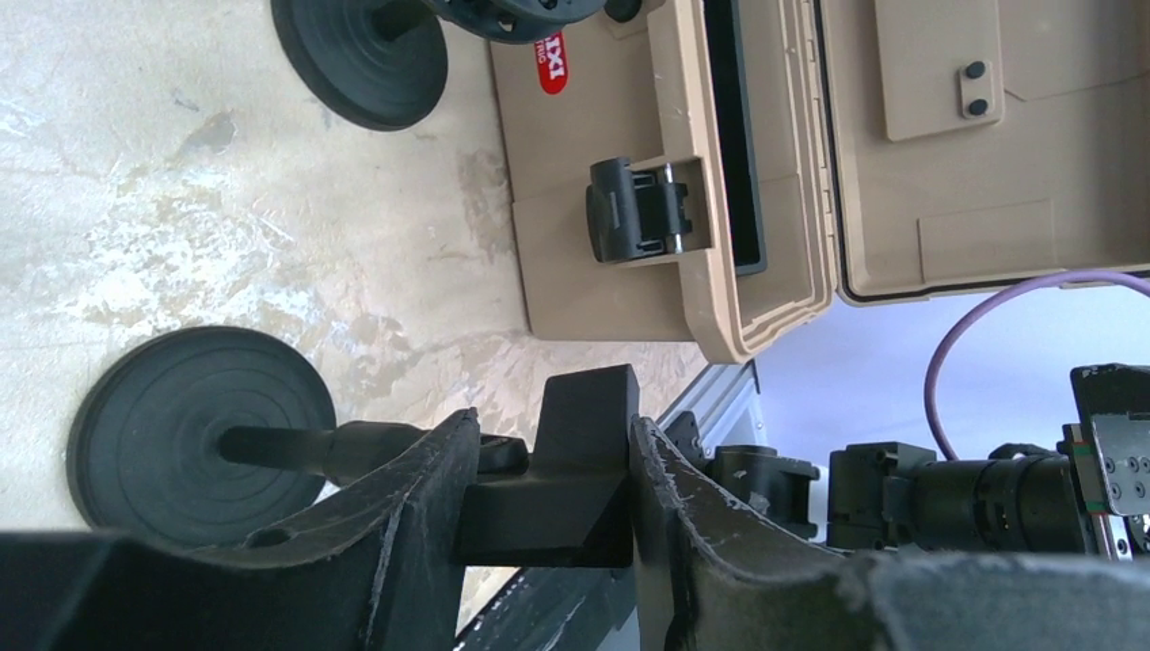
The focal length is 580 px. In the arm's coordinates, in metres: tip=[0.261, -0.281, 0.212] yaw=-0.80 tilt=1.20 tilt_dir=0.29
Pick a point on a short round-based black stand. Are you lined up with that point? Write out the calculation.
Short round-based black stand: at (204, 434)
Where the gripper would land, going straight down: (536, 425)
Error right in the image ≈ -0.017 m
Error up in the image ≈ -0.009 m
Image right, in the arm's axes = (cos(yaw), sin(yaw)) = (cos(-0.80), sin(-0.80)) = (0.697, -0.717)
Image up, in the arm's axes = (-sin(yaw), cos(yaw)) = (0.717, 0.697)
Move = error right * image right + error up * image up = -0.017 * (0.697, -0.717) + (-0.009) * (0.717, 0.697) = (-0.018, 0.006) m
Goal = tip + move = (0.261, -0.281) + (-0.018, 0.006) = (0.243, -0.275) m
Length of the move = sqrt((-0.018)^2 + 0.006^2) = 0.019 m
Lined up (within 0.02 m)? 0.019 < 0.02, so yes
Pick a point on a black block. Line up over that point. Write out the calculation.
Black block: at (586, 407)
Where the gripper would land, going straight down: (536, 425)
Error right in the image ≈ 0.013 m
Error up in the image ≈ 0.005 m
Image right, in the arm's axes = (cos(yaw), sin(yaw)) = (cos(-0.80), sin(-0.80)) = (0.697, -0.717)
Image up, in the arm's axes = (-sin(yaw), cos(yaw)) = (0.717, 0.697)
Move = error right * image right + error up * image up = 0.013 * (0.697, -0.717) + 0.005 * (0.717, 0.697) = (0.013, -0.006) m
Goal = tip + move = (0.261, -0.281) + (0.013, -0.006) = (0.274, -0.287) m
Length of the move = sqrt(0.013^2 + (-0.006)^2) = 0.014 m
Lined up before moving (within 0.02 m)? 0.014 < 0.02, so yes
